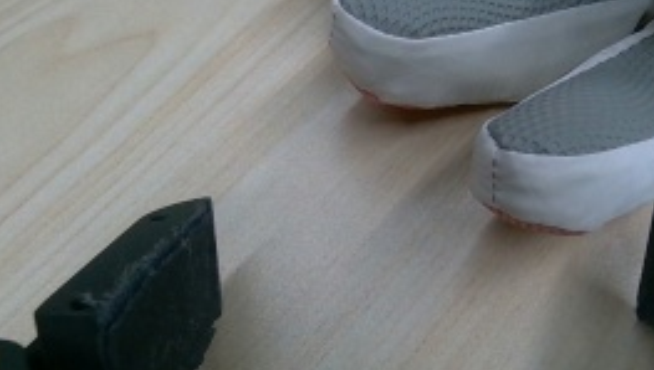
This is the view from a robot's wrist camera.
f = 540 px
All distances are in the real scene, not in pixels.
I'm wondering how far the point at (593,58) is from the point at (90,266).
about 3.7 inches
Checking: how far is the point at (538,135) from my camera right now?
about 3.3 inches
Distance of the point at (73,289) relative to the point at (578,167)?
about 2.9 inches
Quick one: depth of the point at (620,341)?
about 3.7 inches
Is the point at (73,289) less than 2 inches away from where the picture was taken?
nope
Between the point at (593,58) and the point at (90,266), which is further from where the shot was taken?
the point at (593,58)
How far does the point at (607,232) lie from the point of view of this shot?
about 4.2 inches
